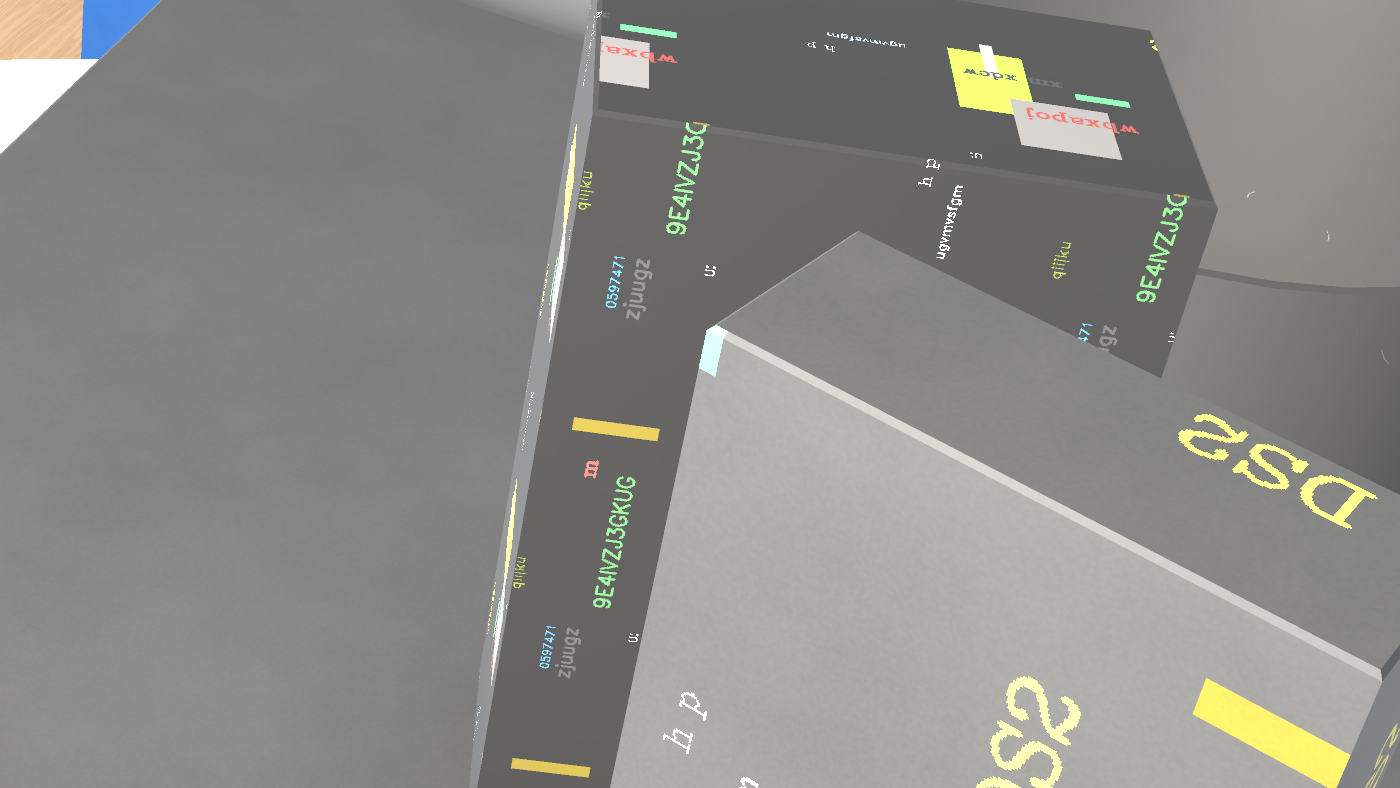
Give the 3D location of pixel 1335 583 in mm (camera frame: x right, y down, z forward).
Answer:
(75, 22, 295)

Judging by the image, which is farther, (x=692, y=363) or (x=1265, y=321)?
(x=1265, y=321)

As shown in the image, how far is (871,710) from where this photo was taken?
0.327m

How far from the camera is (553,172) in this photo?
732 mm

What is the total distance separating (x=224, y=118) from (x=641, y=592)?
1.065ft

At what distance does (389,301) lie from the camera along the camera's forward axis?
0.660 meters

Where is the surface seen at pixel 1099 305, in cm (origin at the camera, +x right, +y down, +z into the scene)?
(6.7, -1.5, 41.6)

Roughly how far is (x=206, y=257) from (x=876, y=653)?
379 mm

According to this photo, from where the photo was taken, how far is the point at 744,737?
34.2 centimetres

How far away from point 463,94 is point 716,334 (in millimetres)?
459

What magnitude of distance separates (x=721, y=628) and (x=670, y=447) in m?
0.097

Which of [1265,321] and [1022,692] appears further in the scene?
[1265,321]

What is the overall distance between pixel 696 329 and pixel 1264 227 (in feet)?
1.076

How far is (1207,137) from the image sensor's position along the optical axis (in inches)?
27.57

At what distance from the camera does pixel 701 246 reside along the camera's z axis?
40.9cm

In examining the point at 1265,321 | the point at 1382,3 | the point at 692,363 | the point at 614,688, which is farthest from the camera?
the point at 1382,3

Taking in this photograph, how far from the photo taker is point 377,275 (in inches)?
26.34

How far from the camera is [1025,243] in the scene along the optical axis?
40.9 cm

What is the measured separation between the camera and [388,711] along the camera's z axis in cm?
52.8

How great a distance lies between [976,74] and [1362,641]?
0.555 feet

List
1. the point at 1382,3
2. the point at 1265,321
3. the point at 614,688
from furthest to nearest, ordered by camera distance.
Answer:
1. the point at 1382,3
2. the point at 1265,321
3. the point at 614,688

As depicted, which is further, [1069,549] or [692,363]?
[692,363]

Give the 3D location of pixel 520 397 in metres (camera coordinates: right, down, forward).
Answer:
(-0.046, 0.001, 0.634)
